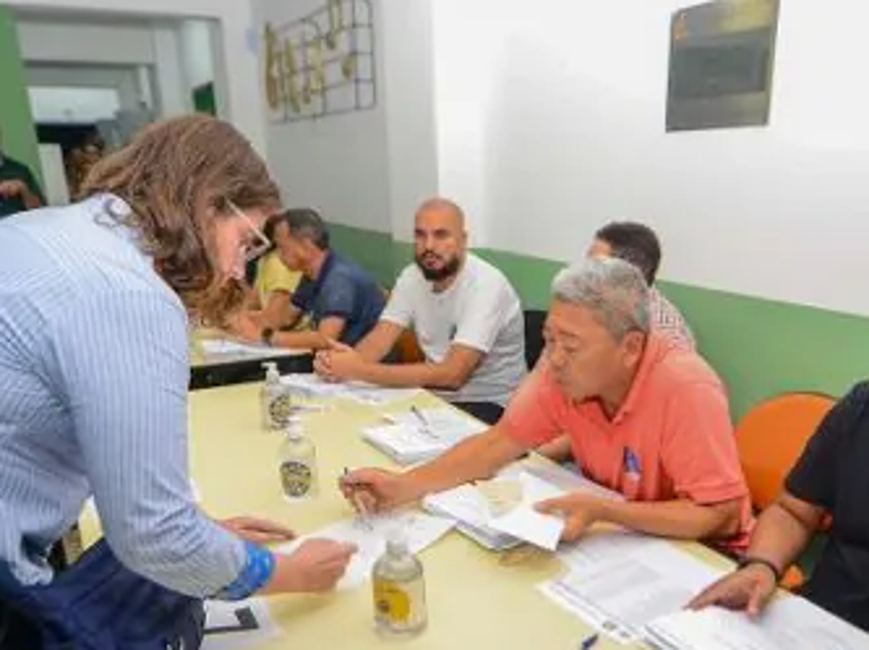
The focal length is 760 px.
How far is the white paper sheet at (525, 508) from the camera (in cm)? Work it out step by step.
Opposite edges: (491, 518), (558, 546)
True span: about 12.2 cm
Apparent span = sqrt((558 - 491)^2 + (546 - 518)^2) = 73 px
Depth = focal length * true span / apparent span = 760 * 12.2 / 73 = 127.0 cm
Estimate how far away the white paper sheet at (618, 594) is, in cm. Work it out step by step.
Opposite edges: (540, 590), (717, 570)
True span: about 28.3 cm
Apparent span = sqrt((717 - 540)^2 + (590 - 570)^2) = 178 px
Depth = focal length * true span / apparent span = 760 * 28.3 / 178 = 120.8 cm
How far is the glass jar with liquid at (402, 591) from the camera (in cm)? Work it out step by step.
Opposite edges: (395, 535), (401, 635)
True span: about 14.2 cm
Apparent span = sqrt((401 - 395)^2 + (635 - 535)^2) = 100 px
Depth = focal length * true span / apparent span = 760 * 14.2 / 100 = 107.9 cm
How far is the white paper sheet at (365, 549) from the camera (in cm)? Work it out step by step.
Opposite edges: (280, 549), (452, 522)
True span: about 32.0 cm
Apparent span = sqrt((452 - 280)^2 + (549 - 522)^2) = 174 px
Depth = focal length * true span / apparent span = 760 * 32.0 / 174 = 139.8 cm
